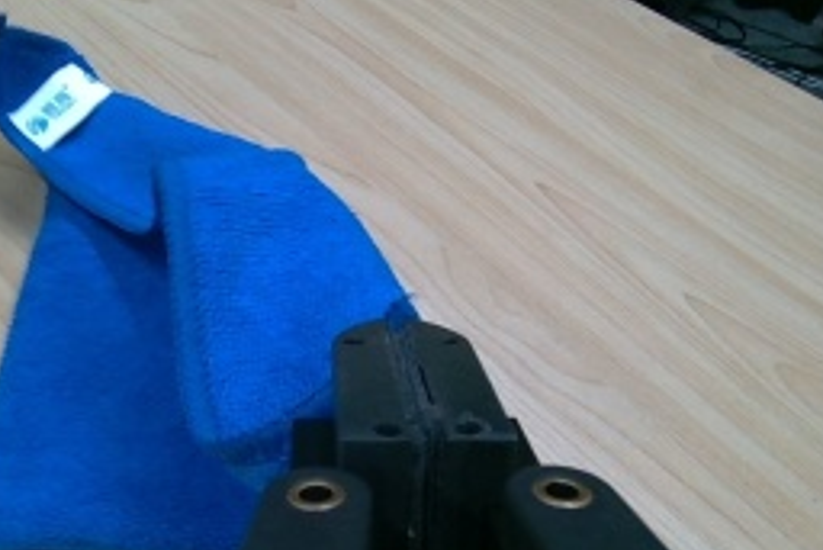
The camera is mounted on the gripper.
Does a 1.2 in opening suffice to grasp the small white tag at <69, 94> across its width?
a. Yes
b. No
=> a
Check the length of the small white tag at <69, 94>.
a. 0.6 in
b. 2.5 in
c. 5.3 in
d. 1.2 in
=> d
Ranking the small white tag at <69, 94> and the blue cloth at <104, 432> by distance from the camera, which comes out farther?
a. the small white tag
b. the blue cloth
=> a
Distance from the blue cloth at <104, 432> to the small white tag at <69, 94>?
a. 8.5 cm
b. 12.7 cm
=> b
